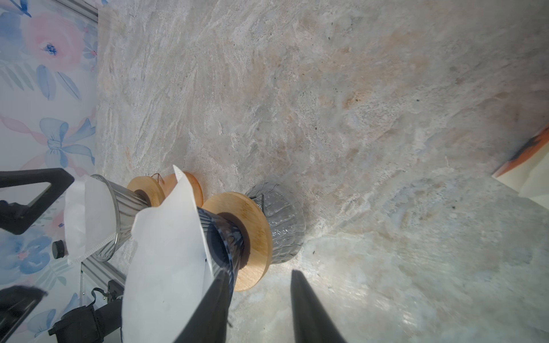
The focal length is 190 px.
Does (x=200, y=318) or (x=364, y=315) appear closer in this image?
(x=200, y=318)

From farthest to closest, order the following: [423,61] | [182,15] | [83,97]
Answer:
[83,97], [182,15], [423,61]

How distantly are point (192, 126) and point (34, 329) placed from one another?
32.25 inches

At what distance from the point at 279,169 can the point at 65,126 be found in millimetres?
714

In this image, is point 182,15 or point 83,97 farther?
point 83,97

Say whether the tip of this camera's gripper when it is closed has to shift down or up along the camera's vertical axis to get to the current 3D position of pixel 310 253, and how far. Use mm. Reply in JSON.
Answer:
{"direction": "down", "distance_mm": 59}

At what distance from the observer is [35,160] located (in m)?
0.552

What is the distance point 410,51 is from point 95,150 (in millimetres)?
791

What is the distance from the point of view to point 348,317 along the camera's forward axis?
0.252 meters

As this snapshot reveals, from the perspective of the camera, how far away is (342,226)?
253mm

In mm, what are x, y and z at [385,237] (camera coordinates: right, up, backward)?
(151, -74, -230)

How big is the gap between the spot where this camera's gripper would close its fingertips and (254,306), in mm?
280

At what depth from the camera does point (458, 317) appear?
0.655 feet

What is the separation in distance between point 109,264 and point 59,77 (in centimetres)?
54.6

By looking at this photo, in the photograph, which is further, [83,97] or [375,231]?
[83,97]

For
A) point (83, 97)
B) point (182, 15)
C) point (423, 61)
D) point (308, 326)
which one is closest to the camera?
point (308, 326)

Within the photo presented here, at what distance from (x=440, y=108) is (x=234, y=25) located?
1.049 ft

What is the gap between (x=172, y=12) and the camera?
0.413 metres

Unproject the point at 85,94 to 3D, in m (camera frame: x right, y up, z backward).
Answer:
(-0.569, 0.237, -0.627)

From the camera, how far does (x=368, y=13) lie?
0.769ft

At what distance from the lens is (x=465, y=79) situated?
0.636 feet

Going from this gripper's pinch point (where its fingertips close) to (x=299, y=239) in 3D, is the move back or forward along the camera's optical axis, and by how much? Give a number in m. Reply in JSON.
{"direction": "forward", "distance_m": 0.175}

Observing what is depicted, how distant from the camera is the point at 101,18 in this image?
0.568 meters

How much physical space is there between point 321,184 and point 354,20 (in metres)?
0.200

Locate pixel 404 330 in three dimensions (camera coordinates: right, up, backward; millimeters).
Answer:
(168, -173, -222)

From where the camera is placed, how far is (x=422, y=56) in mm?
210

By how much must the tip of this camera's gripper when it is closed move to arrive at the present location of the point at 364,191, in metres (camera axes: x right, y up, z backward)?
(0.132, 0.027, -0.145)
